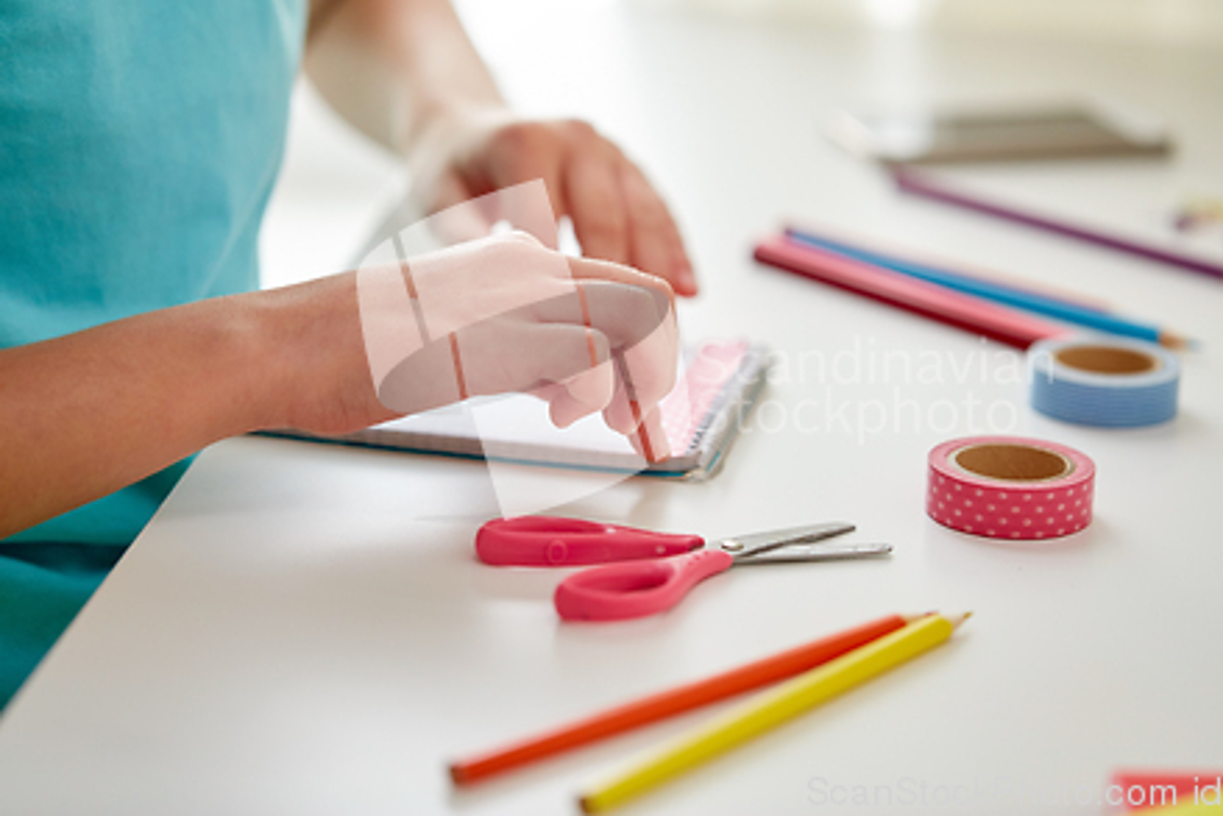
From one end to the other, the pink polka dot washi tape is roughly 5.0 centimetres.
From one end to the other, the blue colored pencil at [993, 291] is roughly 16.8 centimetres.
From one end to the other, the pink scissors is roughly 12.1 centimetres.
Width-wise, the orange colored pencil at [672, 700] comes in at 0.6 centimetres.
